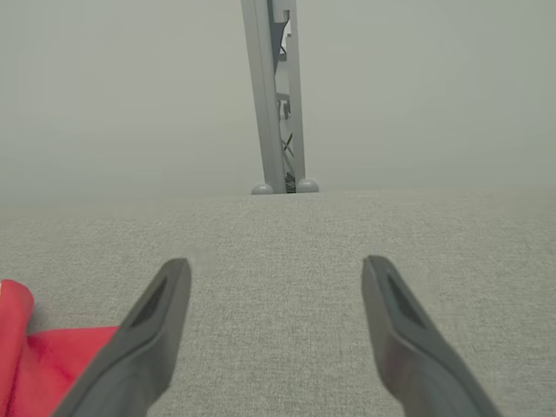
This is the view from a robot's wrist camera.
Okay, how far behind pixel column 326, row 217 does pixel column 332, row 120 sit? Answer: roughly 304mm
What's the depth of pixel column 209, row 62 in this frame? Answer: roughly 641mm
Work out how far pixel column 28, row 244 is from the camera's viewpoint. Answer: roughly 370mm
